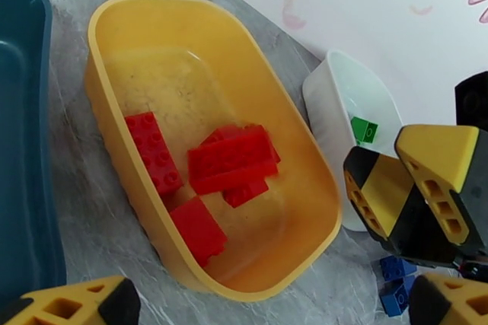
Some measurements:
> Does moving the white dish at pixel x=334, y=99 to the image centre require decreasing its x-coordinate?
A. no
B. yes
B. yes
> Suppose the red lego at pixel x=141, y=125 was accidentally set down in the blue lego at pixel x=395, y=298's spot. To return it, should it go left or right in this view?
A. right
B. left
B. left
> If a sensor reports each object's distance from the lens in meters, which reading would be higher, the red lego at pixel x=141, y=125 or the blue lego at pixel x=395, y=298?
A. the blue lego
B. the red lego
A. the blue lego
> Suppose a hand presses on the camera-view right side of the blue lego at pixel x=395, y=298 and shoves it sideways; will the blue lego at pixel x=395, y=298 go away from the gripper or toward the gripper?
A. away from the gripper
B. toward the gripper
B. toward the gripper
